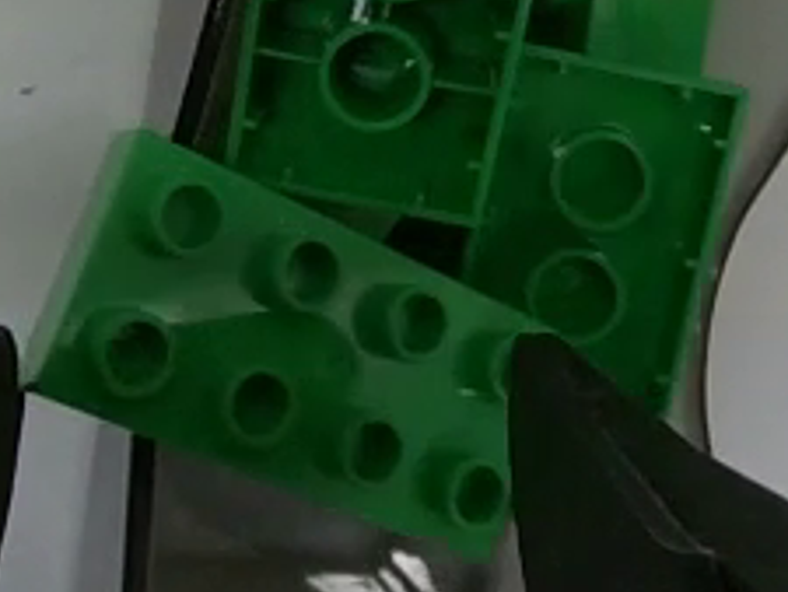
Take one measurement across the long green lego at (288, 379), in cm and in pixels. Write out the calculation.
Real size ≈ 2.9 cm
Opposite edges: (251, 474), (348, 230)
Size in pixels = √((348 − 251)² + (474 − 230)²) = 263 px
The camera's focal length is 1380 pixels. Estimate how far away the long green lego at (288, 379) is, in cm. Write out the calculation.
Distance = focal length × real size / size in pixels = 1380 × 2.9 / 263 = 15.2 cm
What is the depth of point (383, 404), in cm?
15.4
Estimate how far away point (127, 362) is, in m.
0.147
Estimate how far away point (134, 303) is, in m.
0.146
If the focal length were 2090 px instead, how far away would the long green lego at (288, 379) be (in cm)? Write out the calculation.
Distance = focal length × real size / size in pixels = 2090 × 2.9 / 263 = 23.0 cm
